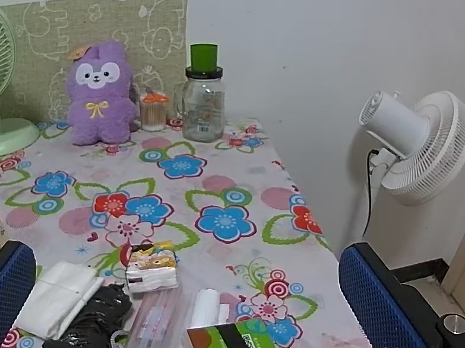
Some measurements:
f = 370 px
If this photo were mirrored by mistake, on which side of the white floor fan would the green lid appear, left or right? right
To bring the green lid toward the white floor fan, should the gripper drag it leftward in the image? no
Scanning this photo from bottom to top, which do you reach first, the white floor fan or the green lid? the white floor fan
